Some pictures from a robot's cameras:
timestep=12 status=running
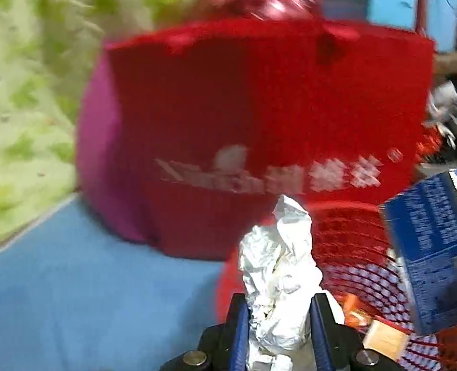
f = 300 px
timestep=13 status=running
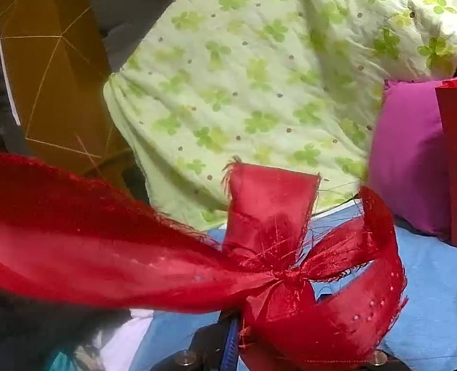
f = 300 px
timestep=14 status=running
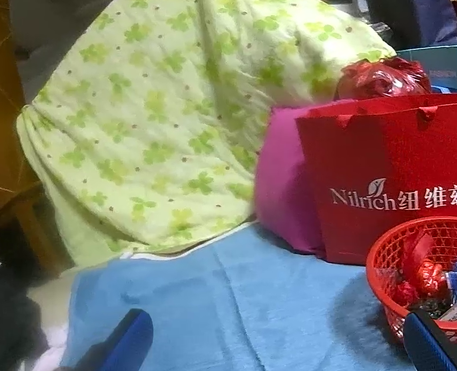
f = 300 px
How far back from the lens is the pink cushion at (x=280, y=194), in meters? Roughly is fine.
0.71
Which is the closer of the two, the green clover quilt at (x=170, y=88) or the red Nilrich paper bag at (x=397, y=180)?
red Nilrich paper bag
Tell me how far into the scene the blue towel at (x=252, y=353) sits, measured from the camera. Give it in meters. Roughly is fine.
0.44
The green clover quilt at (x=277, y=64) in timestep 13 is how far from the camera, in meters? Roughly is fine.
1.09
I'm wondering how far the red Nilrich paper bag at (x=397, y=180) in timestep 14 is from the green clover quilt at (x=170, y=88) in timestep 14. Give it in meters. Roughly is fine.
1.00
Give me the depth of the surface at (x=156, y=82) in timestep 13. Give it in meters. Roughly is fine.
1.19
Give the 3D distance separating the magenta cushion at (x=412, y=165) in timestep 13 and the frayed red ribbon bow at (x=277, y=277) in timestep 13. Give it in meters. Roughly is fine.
0.60
